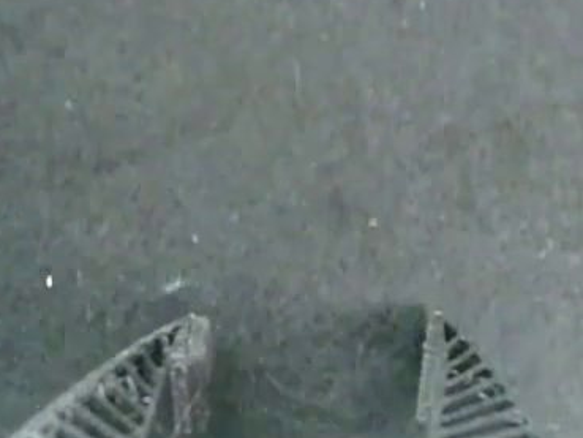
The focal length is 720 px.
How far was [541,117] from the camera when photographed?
0.443 feet

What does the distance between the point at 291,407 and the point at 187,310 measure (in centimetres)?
2.6

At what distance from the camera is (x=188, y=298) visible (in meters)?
0.131

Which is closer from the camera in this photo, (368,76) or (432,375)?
(432,375)

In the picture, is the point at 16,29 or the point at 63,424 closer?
the point at 63,424

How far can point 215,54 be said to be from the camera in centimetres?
13.5

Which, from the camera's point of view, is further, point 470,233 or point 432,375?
point 470,233

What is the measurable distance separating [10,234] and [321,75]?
66 millimetres

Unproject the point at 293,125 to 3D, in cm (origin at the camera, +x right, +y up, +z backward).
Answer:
(0.0, 1.7, -13.4)

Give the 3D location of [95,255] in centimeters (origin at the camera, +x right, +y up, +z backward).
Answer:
(-3.7, -0.7, -13.2)

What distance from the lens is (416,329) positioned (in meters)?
0.131

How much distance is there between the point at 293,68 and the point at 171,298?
48 millimetres

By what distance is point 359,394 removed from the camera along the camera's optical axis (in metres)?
0.130

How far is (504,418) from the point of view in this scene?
10.0cm

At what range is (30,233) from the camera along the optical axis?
132 millimetres

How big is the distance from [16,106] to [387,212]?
73 mm

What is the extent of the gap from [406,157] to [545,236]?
28 mm

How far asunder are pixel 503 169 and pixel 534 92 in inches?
0.61

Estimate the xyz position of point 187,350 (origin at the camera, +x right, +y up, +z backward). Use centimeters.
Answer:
(-1.7, -2.1, -11.3)

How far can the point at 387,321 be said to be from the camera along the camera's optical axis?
5.16 inches

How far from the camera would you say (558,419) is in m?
0.130
